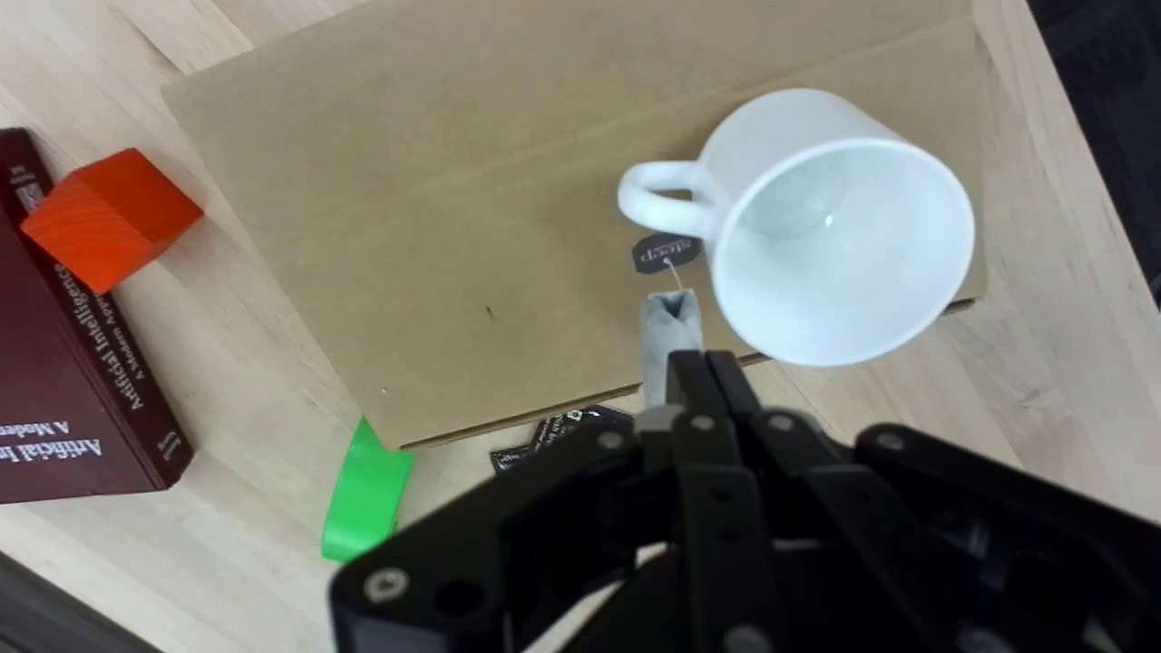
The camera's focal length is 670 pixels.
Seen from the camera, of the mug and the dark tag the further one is the dark tag.
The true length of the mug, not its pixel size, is 4.2 inches.
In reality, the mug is 2.7 inches wide.
